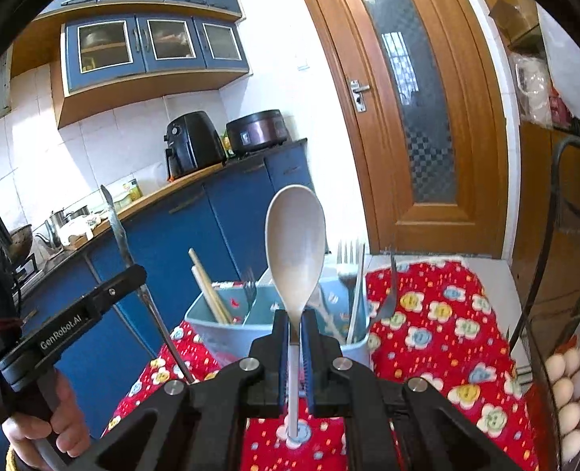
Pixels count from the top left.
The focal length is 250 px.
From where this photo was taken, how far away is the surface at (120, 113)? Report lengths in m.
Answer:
0.915 metres
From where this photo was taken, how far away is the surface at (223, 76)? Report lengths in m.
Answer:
1.201 metres
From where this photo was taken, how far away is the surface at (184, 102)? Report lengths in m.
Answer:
1.235 metres
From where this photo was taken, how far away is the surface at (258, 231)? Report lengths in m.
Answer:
1.067 metres
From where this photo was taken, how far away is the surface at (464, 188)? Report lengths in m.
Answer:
1.033 metres
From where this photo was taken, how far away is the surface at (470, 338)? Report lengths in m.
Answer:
0.239 metres
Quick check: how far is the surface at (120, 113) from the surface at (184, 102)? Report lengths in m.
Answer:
0.427 metres
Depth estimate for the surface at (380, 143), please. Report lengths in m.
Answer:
1.173 metres
